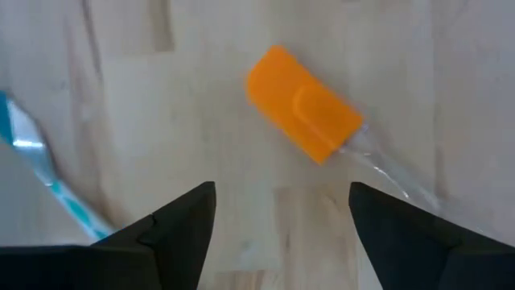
> If the orange spatula at (302,102) slid steadily leftward across the picture while the teal-handled utensil at (36,165) stayed put, would their side-to-side gap shrink at first?
Yes
> In OpenGL-style texture coordinates with v = 0 at the bottom of the image, which has the smaller v, the orange spatula at (302,102) or the teal-handled utensil at (36,165)?
The teal-handled utensil
> If the arm is centered on the teal-handled utensil at (36,165) and needs to be centered on the orange spatula at (302,102), does it move left or right in the camera view?
Right
